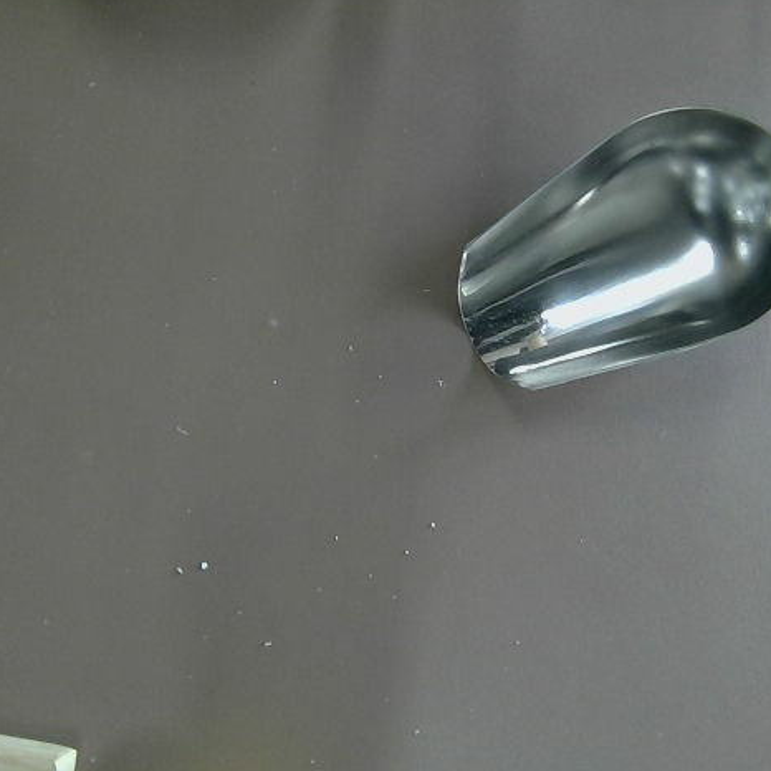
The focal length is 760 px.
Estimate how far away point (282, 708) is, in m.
0.328
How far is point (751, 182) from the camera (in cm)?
31.3
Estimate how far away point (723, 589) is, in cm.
32.8
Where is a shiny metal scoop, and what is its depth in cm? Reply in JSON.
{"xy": [642, 244], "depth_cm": 33.0}
